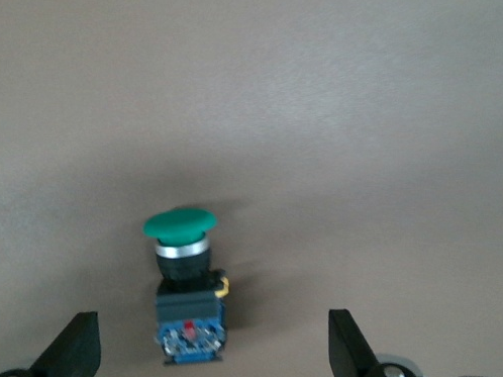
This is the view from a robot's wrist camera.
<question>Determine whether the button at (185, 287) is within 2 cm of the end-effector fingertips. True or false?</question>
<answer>False</answer>
